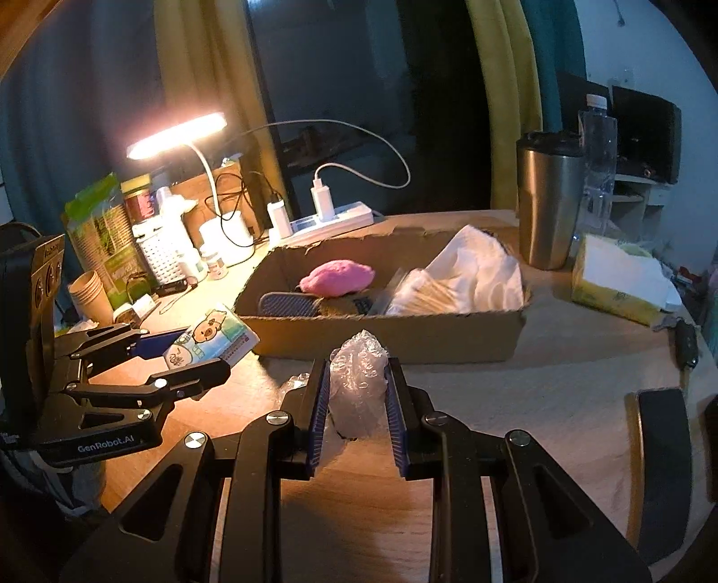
object length the fuzzy pink knitted toy seen at 335,278 - 73 mm
the desk lamp seen at 225,233-the torn brown cardboard box seen at 484,337 closer to camera - The torn brown cardboard box
spatial distance the fuzzy pink knitted toy seen at 335,278 to the torn brown cardboard box seen at 484,337 - 136 mm
the fuzzy pink knitted toy seen at 335,278 grip opening - 33 mm
estimated depth of the fuzzy pink knitted toy seen at 335,278 - 246 mm
